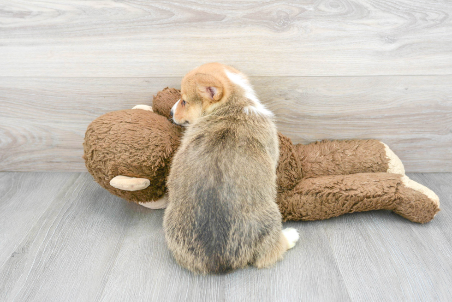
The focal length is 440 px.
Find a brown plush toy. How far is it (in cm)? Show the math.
Pixel: (299, 168)
Edge pixels: (86, 143), (437, 198)
Apparent size = √((437 - 86)² + (198 - 143)²) = 355 px
True size ≈ 47.0 cm
Depth = focal length · true size / apparent size = 440 · 47.0 / 355 = 58.3 cm
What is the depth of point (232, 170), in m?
0.500
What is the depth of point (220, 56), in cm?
62.2
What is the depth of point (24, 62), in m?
0.645
